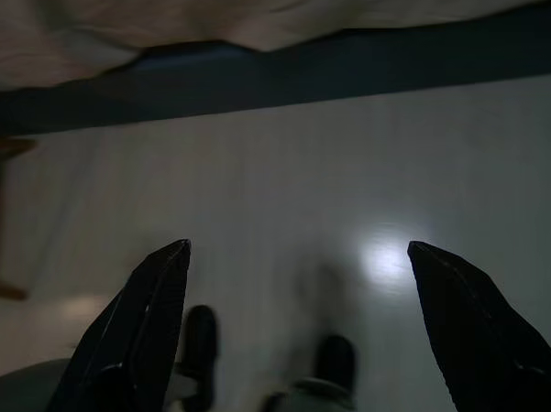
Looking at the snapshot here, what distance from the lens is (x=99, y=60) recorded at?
558 mm

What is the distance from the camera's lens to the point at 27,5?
44.2 centimetres

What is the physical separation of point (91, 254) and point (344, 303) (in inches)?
22.28

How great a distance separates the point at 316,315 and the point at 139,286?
1.993 ft

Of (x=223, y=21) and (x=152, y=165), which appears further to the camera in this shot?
(x=152, y=165)

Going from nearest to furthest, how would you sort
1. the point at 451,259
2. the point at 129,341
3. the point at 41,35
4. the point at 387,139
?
1. the point at 129,341
2. the point at 451,259
3. the point at 41,35
4. the point at 387,139

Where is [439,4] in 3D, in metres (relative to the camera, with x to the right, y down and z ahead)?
(0.202, -0.249, 0.456)

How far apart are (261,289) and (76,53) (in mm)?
484

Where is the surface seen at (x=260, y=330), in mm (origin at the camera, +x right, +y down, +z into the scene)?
(-26, 227, 680)

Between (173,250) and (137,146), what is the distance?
0.808m

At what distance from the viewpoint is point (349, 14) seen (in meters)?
0.468

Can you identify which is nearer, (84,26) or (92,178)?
(84,26)

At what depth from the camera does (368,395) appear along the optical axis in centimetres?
61.8

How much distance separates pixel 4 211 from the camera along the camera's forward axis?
901 millimetres

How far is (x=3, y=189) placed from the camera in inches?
35.83

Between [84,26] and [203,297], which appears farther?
[203,297]

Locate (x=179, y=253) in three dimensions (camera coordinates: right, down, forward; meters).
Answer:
(-0.026, 0.013, 0.100)

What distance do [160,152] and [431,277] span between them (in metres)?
0.799

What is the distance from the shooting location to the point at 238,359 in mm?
683

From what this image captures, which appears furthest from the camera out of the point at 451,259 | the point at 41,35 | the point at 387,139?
the point at 387,139

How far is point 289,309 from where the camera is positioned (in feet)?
2.208

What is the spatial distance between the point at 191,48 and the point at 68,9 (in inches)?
6.68

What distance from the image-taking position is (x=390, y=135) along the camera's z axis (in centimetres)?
69.2
